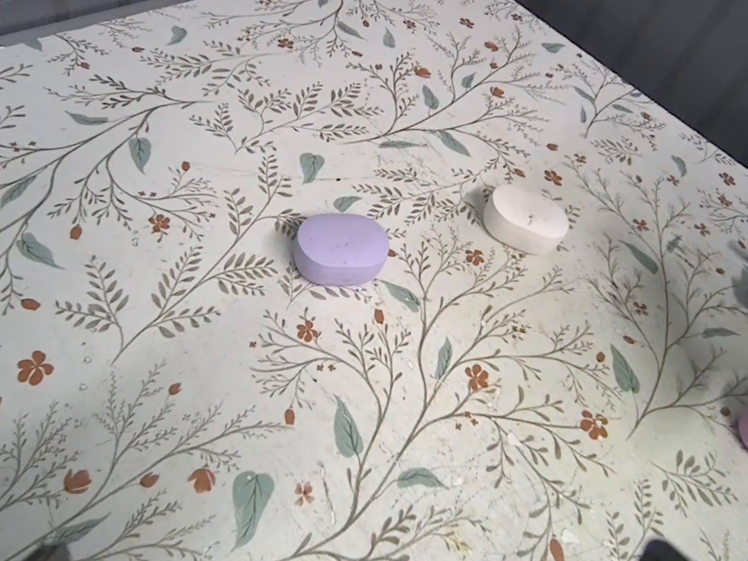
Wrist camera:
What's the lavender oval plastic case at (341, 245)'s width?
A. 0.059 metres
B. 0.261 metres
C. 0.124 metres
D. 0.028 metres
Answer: A. 0.059 metres
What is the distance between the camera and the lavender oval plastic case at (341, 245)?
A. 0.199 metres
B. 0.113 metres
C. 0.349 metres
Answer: C. 0.349 metres
